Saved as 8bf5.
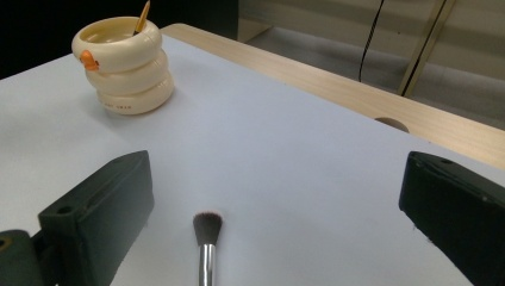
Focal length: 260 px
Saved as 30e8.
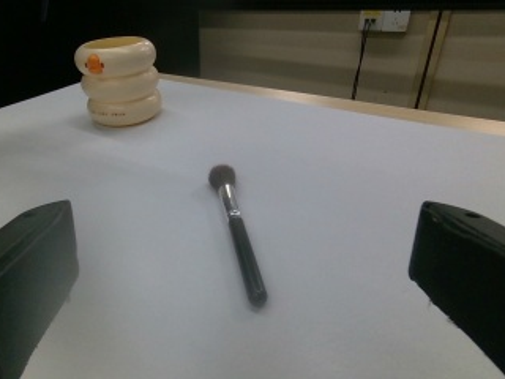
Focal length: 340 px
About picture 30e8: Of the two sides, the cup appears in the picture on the left.
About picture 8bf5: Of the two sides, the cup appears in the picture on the left.
